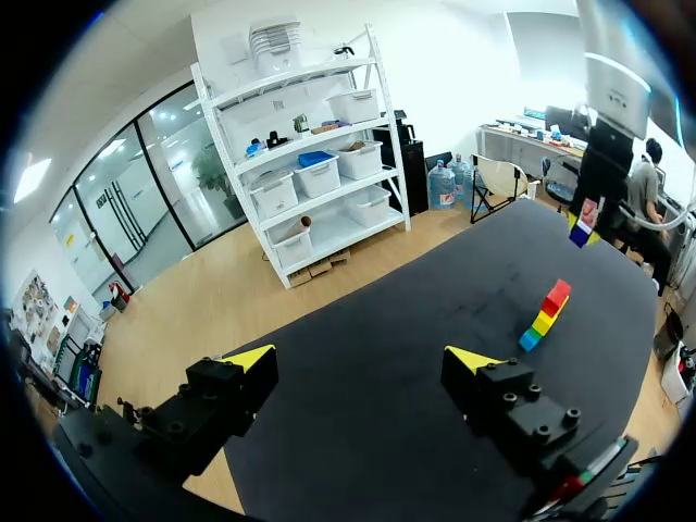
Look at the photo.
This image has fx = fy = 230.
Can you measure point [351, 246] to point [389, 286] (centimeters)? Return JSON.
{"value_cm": 142.0}
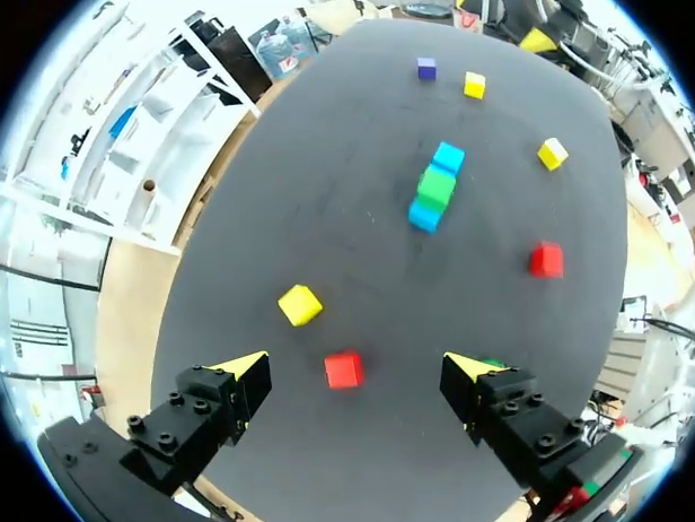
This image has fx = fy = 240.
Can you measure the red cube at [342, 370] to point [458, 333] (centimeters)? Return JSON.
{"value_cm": 12.7}
